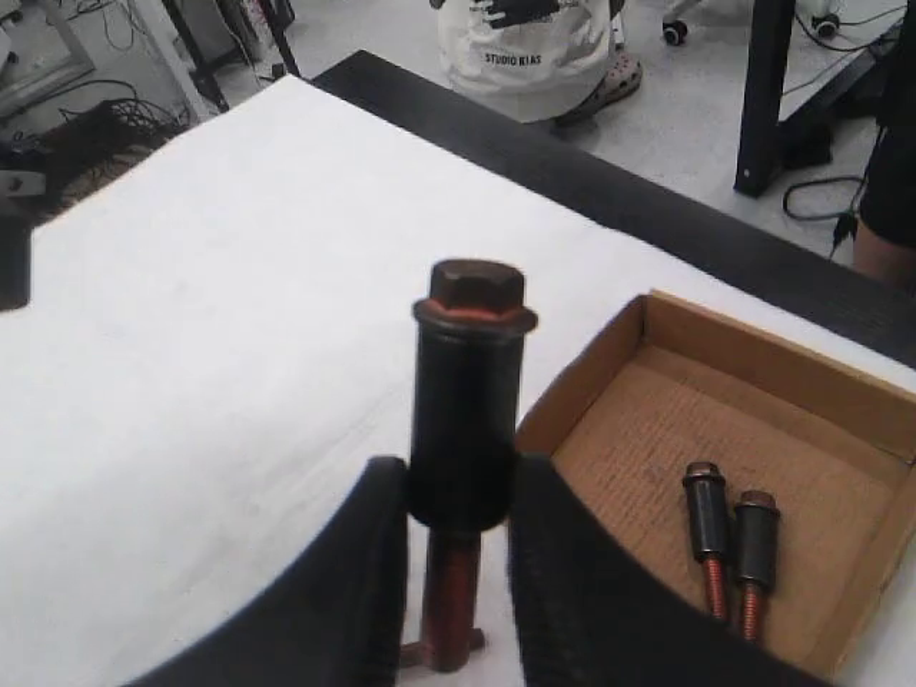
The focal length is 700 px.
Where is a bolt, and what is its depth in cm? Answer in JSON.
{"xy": [704, 483], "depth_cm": 33.8}
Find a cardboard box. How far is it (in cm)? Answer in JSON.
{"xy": [679, 385], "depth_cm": 39.5}
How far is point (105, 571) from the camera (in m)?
0.395
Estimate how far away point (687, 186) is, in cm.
156.4
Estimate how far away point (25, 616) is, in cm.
38.7
